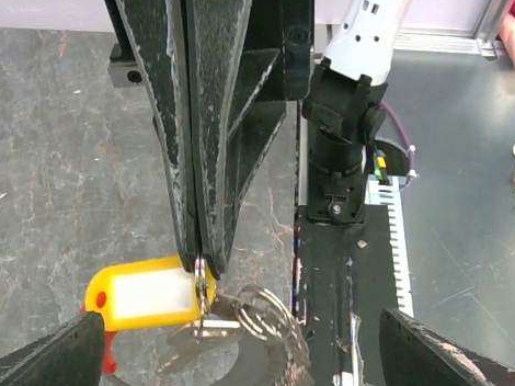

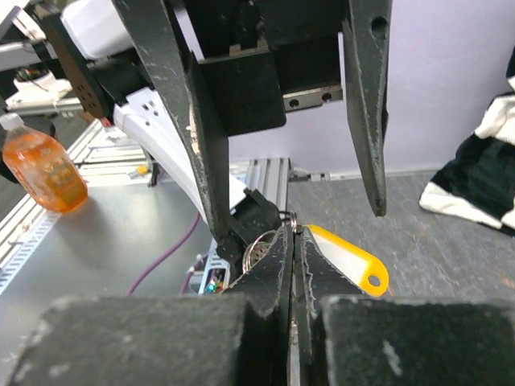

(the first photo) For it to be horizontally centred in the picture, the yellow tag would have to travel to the right.
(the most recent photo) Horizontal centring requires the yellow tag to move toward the left.
